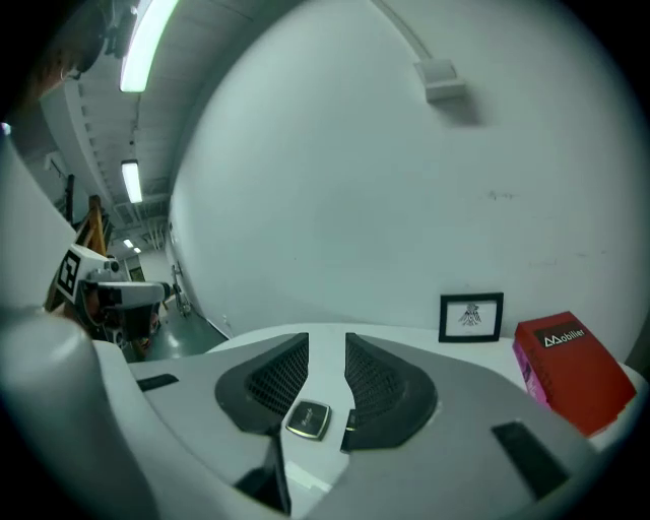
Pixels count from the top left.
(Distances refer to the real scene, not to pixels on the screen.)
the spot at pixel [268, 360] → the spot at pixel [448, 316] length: 0.392 m
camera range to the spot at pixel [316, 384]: 0.275 m
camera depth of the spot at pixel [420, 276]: 0.329 m
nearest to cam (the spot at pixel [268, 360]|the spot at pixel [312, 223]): the spot at pixel [268, 360]
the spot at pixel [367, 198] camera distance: 0.351 m
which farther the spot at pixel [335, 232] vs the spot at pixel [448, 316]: the spot at pixel [335, 232]
